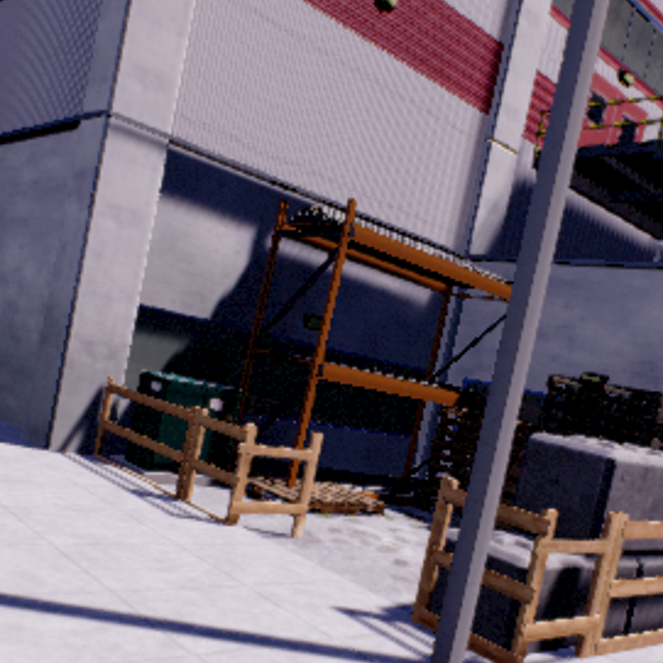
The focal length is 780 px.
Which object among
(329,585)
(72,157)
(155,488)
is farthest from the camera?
(72,157)

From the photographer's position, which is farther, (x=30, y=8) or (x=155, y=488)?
(x=30, y=8)

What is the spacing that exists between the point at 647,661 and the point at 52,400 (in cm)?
872

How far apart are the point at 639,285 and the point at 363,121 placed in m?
5.84

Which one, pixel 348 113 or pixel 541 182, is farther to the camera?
pixel 348 113

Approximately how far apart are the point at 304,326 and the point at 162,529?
264 inches

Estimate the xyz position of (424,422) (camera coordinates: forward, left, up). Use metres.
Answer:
(16.77, -2.06, -2.03)

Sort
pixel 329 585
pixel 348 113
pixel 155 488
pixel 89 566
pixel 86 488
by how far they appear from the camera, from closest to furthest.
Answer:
1. pixel 89 566
2. pixel 329 585
3. pixel 86 488
4. pixel 155 488
5. pixel 348 113

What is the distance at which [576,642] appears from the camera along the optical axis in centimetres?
677

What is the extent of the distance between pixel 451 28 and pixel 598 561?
1247cm

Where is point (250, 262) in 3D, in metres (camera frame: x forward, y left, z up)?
(13.69, 1.33, 1.09)

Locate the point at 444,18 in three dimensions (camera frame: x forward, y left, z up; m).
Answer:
(15.99, -2.25, 5.98)

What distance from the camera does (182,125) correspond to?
1270 centimetres

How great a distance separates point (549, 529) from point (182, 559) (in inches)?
136

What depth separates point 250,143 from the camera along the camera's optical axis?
1349 centimetres

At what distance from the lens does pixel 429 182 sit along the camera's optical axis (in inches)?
637

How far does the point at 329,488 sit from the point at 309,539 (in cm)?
305

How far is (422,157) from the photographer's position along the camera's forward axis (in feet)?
52.4

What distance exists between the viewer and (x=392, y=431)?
1640cm

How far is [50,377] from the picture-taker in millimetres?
11813

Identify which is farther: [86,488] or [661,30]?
[661,30]

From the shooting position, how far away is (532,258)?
18.5ft

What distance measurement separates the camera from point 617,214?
20341mm
